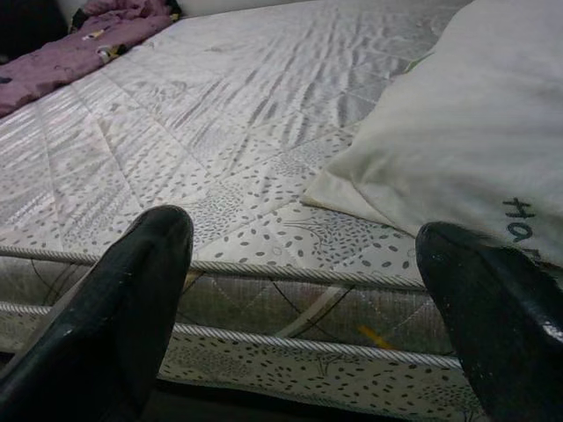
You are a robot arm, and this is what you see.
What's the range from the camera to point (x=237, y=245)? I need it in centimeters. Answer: 36.1 cm
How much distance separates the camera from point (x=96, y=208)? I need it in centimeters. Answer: 45.9 cm
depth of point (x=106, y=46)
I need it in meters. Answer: 1.185 m
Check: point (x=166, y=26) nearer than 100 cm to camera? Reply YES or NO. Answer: NO
